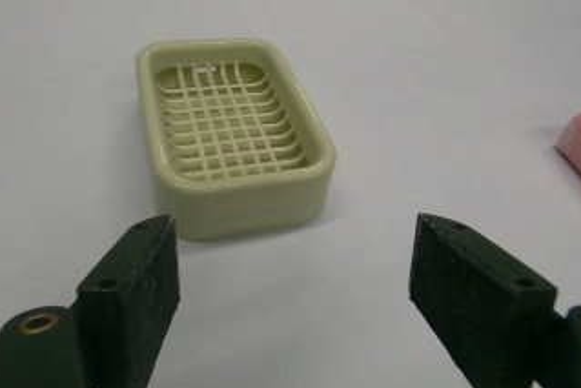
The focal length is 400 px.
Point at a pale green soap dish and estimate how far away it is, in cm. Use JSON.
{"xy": [243, 150], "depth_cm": 20.9}
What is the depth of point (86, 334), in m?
0.069
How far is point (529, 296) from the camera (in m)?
0.067
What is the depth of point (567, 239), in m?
0.208
